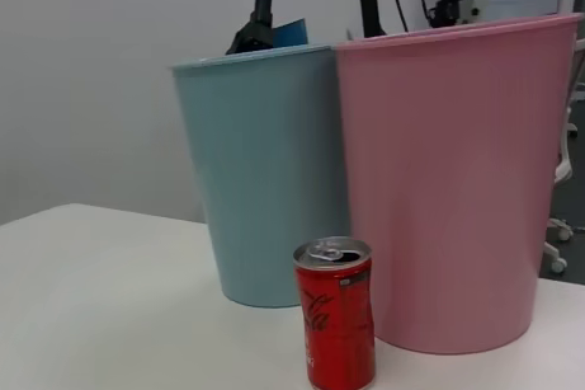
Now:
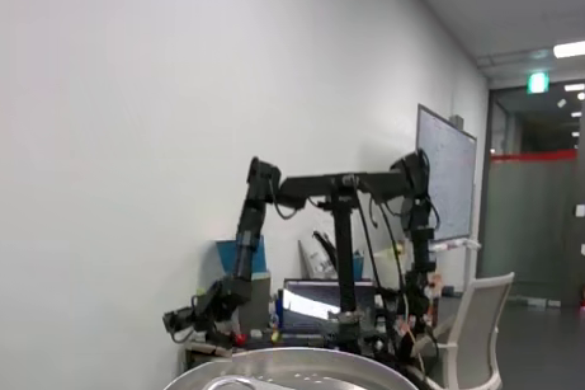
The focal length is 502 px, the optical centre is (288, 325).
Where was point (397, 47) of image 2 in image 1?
out of view
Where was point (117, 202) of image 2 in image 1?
out of view
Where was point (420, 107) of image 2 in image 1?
out of view
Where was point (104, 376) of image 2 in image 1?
[164, 180]
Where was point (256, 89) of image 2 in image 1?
out of view
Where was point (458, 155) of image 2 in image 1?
out of view
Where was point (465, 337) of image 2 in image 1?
hidden
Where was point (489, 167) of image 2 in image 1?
out of view
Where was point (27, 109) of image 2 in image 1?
out of view
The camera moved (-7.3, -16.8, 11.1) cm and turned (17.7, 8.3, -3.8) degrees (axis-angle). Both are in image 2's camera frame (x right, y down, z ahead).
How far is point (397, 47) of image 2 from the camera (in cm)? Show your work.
In image 1: out of view, so can't triangulate
Depth ≈ 343.1 cm
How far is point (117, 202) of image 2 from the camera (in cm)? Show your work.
In image 1: out of view, so can't triangulate
Depth ≈ 159.6 cm
